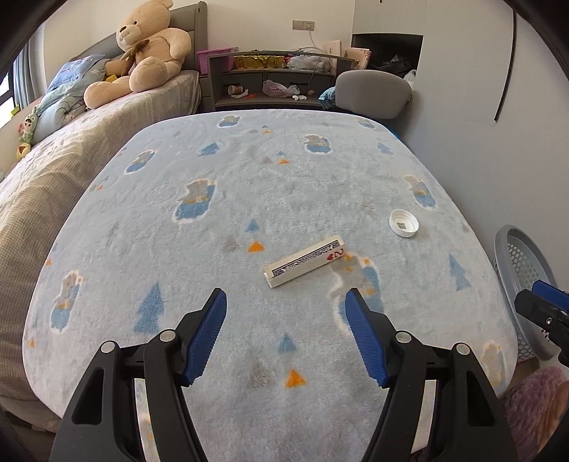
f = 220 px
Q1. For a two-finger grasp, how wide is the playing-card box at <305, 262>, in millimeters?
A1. 21mm

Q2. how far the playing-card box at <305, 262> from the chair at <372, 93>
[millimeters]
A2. 866mm

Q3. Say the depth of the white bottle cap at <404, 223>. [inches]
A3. 9.9in

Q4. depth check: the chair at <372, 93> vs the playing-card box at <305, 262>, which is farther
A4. the chair

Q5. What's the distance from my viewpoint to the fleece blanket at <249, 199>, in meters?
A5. 0.267m

